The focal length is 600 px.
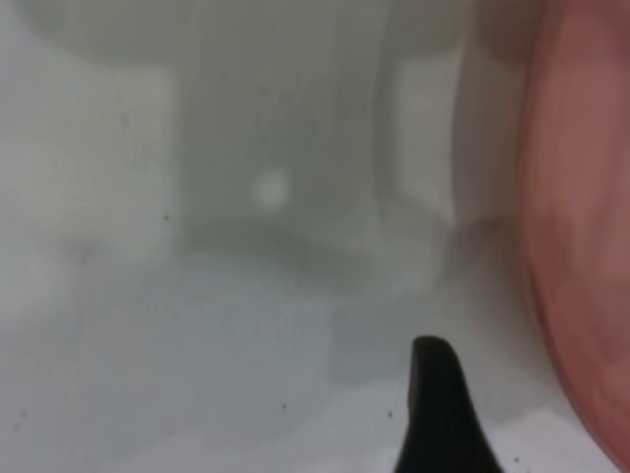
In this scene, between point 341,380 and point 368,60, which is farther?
point 341,380

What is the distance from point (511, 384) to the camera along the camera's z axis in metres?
0.163

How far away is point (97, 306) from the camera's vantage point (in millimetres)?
137

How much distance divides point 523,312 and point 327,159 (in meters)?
0.066

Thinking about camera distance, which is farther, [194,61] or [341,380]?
[341,380]

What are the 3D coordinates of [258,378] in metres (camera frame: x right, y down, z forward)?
(-0.016, 0.033, 0.149)

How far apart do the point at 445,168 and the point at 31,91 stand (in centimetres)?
9.1

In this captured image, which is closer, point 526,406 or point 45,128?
point 45,128

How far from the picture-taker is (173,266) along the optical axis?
5.43 inches

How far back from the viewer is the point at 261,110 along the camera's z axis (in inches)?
5.20

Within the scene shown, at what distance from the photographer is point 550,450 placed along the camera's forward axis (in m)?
0.171

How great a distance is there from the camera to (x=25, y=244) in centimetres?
13.1

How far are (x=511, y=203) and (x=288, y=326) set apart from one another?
0.062 m

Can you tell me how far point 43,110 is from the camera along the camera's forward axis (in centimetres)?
12.4

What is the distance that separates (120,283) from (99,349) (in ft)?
0.055

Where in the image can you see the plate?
(582, 247)

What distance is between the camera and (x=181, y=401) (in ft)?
0.484

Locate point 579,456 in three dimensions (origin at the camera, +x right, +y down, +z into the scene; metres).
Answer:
(0.073, 0.061, 0.173)
